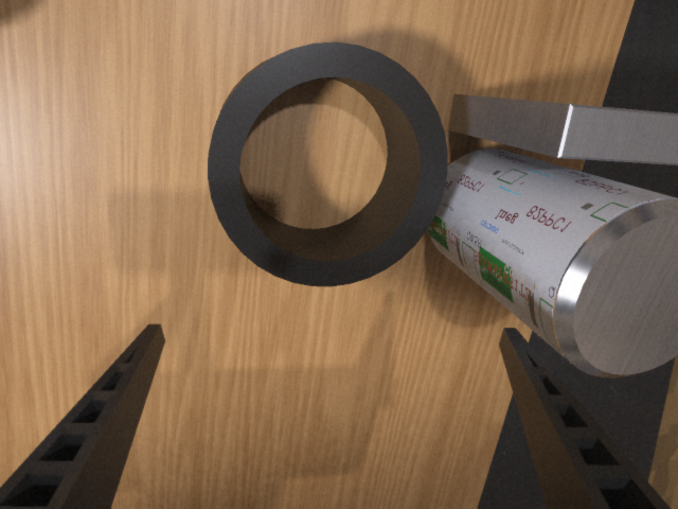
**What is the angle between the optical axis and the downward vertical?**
24 deg

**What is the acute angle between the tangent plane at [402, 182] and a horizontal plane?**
90 deg

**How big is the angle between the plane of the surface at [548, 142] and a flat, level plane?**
90 deg

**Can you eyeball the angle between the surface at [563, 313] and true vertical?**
45 deg

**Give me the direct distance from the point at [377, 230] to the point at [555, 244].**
3.3 in

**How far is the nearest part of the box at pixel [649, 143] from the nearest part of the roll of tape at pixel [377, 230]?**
0.8 in

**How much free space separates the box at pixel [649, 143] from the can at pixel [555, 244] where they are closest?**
0.3 in

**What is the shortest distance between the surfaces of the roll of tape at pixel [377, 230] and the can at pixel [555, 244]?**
0.6 in

